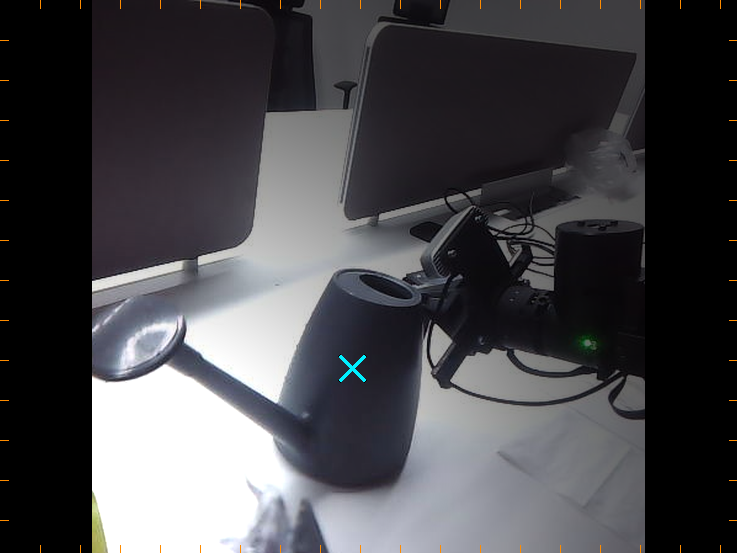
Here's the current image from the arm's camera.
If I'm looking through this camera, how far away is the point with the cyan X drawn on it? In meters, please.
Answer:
0.465
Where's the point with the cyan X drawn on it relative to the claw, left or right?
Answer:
right
